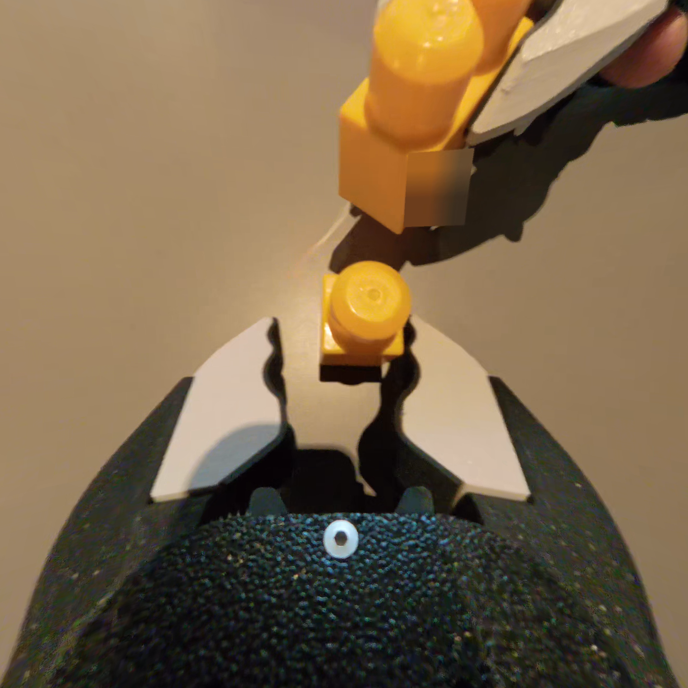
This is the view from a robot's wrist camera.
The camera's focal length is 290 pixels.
- At what distance from the camera does the big yellow block at pixel x=402, y=123 appear? Roughly is fine.
- around 78mm
- Work out how far the small yellow block at pixel x=363, y=316 is from the big yellow block at pixel x=402, y=123. Roughly is fine.
- around 54mm
- The surface at x=405, y=329 nearer to the lens than the small yellow block at pixel x=363, y=316? Answer yes or no.
- no
- How far off is the surface at x=418, y=662 from whoever took this picture? Roughly is fine.
- around 38mm
- I'd like to know the distance between the surface at x=39, y=227 and the surface at x=623, y=454. Roughly is fine.
- around 317mm
- depth check: the surface at x=649, y=109 beyond the surface at x=623, y=454? Answer yes or no.
- yes
- depth from camera for the surface at x=39, y=227
Roughly is fine.
- around 142mm
